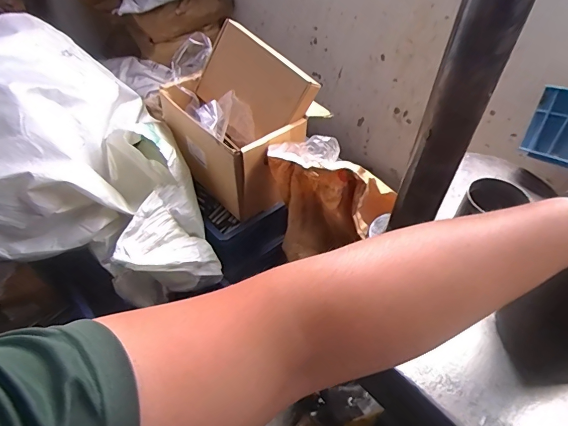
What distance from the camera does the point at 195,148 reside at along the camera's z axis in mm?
825

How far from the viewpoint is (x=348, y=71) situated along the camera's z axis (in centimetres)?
126.9

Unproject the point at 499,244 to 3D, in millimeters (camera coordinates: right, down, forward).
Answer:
(151, 22, 271)

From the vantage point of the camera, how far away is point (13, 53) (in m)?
0.737

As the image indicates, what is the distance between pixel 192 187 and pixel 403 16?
28.53 inches

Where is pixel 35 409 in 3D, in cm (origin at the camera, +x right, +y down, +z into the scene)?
(-11.4, 9.1, 17.7)

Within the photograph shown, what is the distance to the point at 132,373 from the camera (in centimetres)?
19.8

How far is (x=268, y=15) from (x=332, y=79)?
13.19 inches

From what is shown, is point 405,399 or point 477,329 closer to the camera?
point 477,329

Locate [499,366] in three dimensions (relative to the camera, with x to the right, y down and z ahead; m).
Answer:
(0.284, 0.203, 0.508)

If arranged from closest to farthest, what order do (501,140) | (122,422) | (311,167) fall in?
(122,422) → (311,167) → (501,140)

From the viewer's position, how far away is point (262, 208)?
88.0cm

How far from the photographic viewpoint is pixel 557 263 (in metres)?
0.292

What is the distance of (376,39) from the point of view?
3.700 ft

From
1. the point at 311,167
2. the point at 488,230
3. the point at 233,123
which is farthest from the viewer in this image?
the point at 233,123

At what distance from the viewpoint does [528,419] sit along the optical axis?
46.5 centimetres

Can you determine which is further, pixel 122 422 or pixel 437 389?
pixel 437 389

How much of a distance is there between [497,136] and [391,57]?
14.66 inches

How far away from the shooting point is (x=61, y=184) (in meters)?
0.678

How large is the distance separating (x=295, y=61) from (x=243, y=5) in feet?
0.917

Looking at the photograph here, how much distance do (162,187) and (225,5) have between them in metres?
0.922

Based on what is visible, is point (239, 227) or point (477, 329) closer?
point (477, 329)

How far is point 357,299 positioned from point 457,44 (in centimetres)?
30.7
